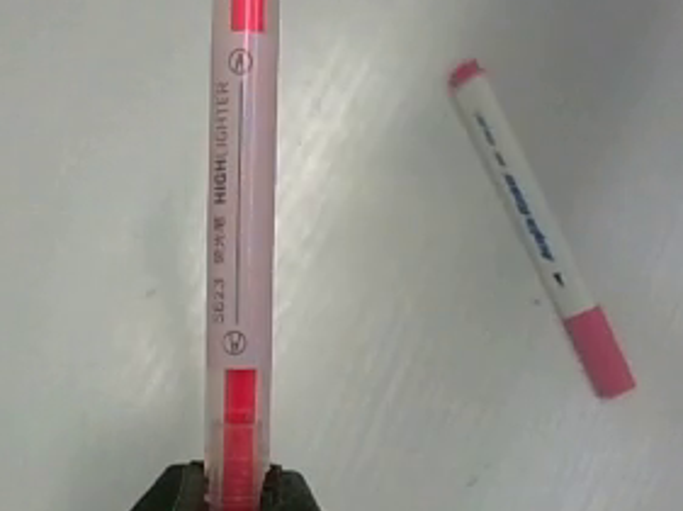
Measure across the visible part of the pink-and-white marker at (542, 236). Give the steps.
Physical size ≈ 12.2 cm
Edges: (460, 67), (619, 393)
Size in pixels = √((619 - 460)² + (393 - 67)²) = 363 px
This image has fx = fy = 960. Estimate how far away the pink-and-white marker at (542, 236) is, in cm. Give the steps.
Distance from the camera = focal length × physical size / size in pixels = 960 × 12.2 / 363 = 32.3 cm
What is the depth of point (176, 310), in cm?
30.9
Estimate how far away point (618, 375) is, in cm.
31.9
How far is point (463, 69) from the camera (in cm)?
31.8
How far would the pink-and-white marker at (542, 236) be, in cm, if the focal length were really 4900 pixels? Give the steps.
Distance from the camera = focal length × physical size / size in pixels = 4900 × 12.2 / 363 = 164.7 cm
